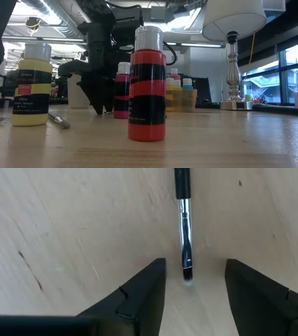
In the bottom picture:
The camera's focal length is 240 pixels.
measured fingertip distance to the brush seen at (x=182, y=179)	4 cm
